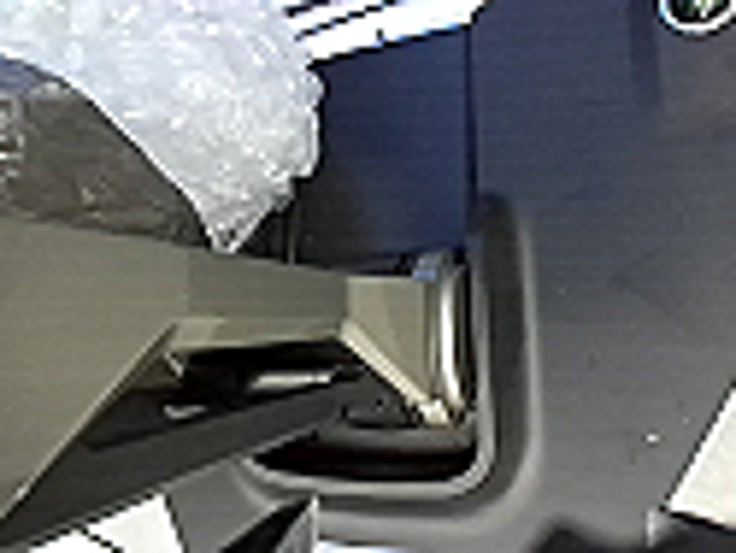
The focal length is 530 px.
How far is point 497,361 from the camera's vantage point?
0.382 m

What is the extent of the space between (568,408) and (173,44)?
0.344m

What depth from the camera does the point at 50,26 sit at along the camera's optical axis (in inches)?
12.65

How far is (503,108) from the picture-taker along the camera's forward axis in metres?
0.403

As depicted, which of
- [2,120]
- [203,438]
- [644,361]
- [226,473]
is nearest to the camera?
[203,438]

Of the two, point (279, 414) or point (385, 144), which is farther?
point (385, 144)

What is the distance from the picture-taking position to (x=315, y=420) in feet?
0.785

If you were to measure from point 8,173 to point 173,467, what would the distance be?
18.7 centimetres

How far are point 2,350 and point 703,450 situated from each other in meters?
0.355

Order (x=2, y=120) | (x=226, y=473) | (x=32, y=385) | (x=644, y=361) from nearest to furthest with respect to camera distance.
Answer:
(x=32, y=385)
(x=2, y=120)
(x=644, y=361)
(x=226, y=473)

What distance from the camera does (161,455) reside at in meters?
0.174

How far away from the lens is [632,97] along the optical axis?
0.374m

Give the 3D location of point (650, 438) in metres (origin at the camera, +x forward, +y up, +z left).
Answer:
(0.336, -0.107, -0.186)

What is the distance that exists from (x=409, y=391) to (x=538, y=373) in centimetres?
12.3

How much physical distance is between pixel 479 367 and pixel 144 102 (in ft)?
0.885

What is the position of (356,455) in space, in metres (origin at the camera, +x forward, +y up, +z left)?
(0.413, -0.139, 0.008)

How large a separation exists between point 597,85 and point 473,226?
0.146m

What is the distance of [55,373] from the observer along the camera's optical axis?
13.6cm

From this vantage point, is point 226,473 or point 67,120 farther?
point 226,473

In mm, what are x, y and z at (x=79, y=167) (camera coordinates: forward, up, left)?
(293, 57, 151)

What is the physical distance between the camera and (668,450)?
1.076 feet

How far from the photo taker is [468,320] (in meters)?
0.348

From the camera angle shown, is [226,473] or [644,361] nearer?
[644,361]
